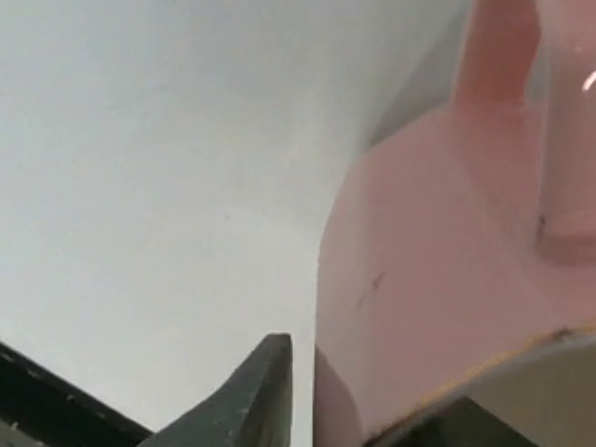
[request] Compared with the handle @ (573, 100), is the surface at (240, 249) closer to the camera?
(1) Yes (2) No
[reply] 2
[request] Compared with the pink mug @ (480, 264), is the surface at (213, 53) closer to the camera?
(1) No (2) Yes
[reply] 1
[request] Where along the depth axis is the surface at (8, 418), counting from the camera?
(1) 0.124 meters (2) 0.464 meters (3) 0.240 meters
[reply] 3
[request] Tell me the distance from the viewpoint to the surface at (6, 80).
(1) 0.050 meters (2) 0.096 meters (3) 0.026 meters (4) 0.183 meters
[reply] 4
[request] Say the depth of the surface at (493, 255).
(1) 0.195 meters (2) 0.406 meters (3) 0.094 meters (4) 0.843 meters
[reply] 3
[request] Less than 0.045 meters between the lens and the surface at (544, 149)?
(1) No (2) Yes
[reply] 1
